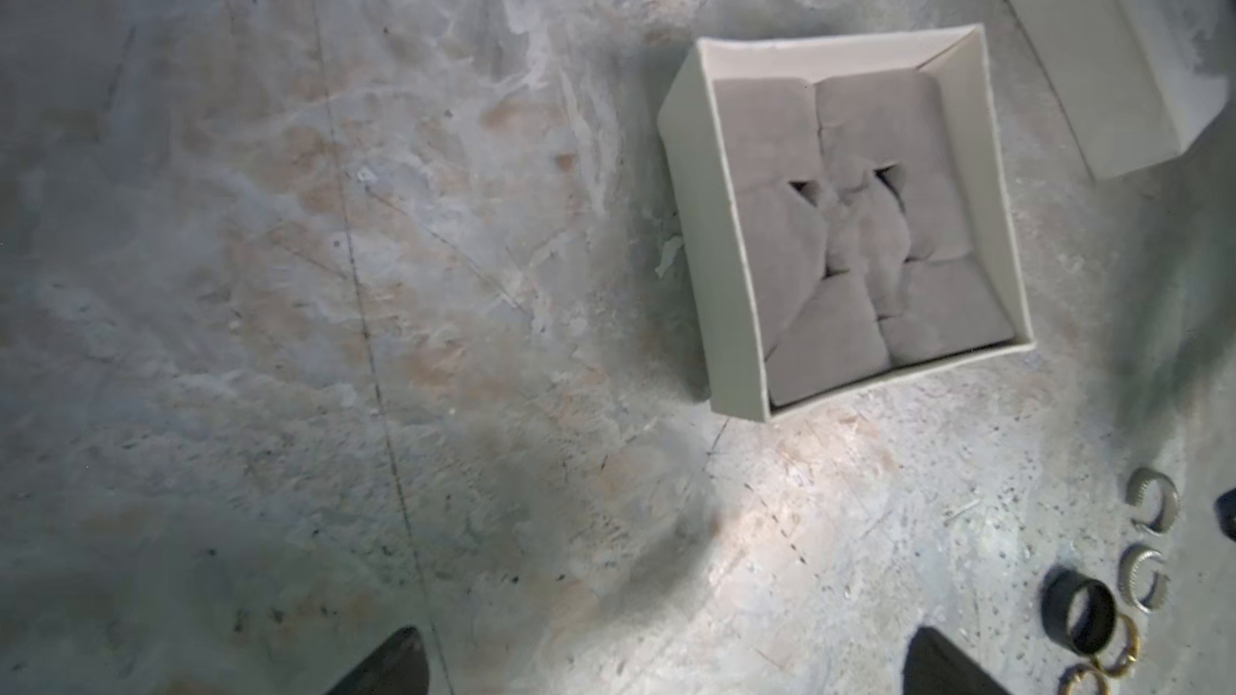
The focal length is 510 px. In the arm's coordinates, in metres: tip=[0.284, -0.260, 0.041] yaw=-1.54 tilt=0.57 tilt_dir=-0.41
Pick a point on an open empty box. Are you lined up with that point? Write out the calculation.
Open empty box: pixel (692, 218)
Going straight down, the gripper lands at: (630, 575)
Error right in the image: about 0.013 m
Error up in the image: about 0.082 m
Image right, in the arm's axes = (cos(yaw), sin(yaw)) = (cos(-1.54), sin(-1.54)) = (0.031, -1.000)
Image up, in the arm's axes = (-sin(yaw), cos(yaw)) = (1.000, 0.031)
Move = error right * image right + error up * image up = 0.013 * (0.031, -1.000) + 0.082 * (1.000, 0.031) = (0.082, -0.010) m
New position = tip + move = (0.284, -0.260) + (0.082, -0.010) = (0.366, -0.270) m
Distance to move = sqrt(0.082^2 + (-0.010)^2) = 0.083 m
Lined up (within 0.02 m)? 0.083 >= 0.02, so no
